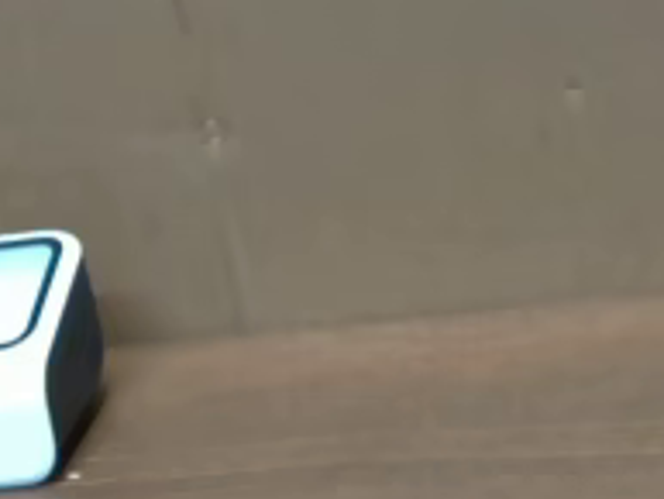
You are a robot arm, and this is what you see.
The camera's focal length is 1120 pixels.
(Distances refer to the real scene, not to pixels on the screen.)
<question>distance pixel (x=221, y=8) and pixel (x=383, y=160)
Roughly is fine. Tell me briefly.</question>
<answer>roughly 12 centimeters</answer>
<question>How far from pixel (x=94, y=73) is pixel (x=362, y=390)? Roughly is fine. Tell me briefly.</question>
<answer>Just about 23 centimeters.</answer>
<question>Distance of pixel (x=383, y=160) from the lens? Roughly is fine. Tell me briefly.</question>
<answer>That's 61 centimeters.</answer>
